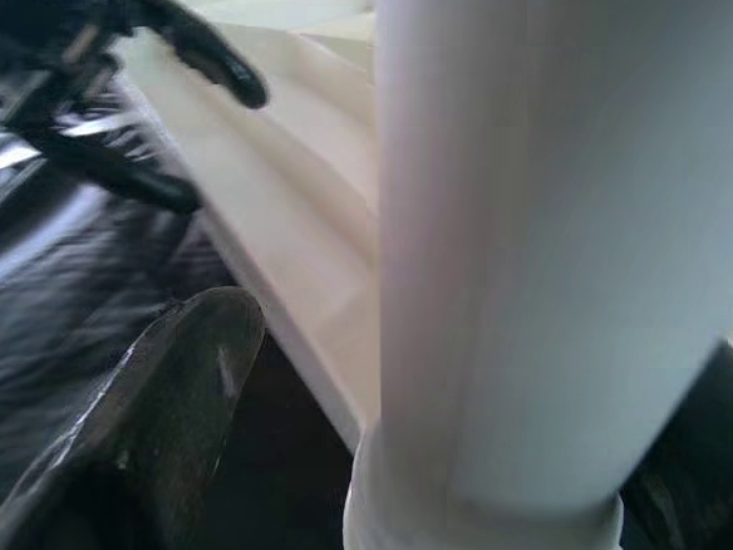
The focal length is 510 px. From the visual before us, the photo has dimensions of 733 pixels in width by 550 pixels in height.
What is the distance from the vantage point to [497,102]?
0.044 meters

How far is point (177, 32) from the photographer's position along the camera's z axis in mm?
228

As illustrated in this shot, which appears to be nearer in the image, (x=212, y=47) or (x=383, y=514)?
(x=383, y=514)

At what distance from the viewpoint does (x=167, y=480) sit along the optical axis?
6.4cm

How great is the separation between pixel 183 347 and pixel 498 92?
54 millimetres

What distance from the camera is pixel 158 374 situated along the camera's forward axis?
6.6cm

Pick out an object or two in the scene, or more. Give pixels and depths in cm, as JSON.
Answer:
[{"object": "leg", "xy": [530, 216], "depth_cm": 4.8}]

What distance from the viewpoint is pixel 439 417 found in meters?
0.062

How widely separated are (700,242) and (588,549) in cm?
4.4

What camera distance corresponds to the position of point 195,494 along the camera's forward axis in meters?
0.070

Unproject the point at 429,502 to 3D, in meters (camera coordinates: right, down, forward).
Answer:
(0.008, 0.030, 0.068)

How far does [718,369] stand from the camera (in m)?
0.060

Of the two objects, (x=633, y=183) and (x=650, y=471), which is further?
(x=650, y=471)

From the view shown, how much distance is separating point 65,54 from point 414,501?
0.613ft

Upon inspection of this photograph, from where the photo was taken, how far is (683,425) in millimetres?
61

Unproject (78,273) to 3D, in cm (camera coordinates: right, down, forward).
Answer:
(-15.3, -0.1, 26.8)

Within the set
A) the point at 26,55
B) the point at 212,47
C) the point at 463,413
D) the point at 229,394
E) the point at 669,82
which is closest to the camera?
the point at 669,82
